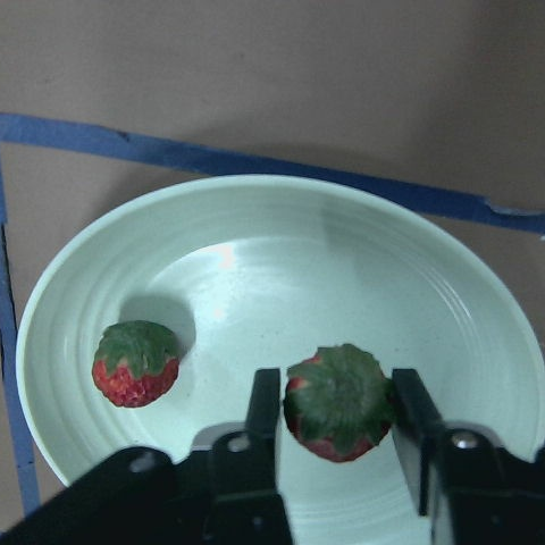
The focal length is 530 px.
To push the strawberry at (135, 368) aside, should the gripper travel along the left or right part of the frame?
Left
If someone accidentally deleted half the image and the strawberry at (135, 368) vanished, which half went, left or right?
Left
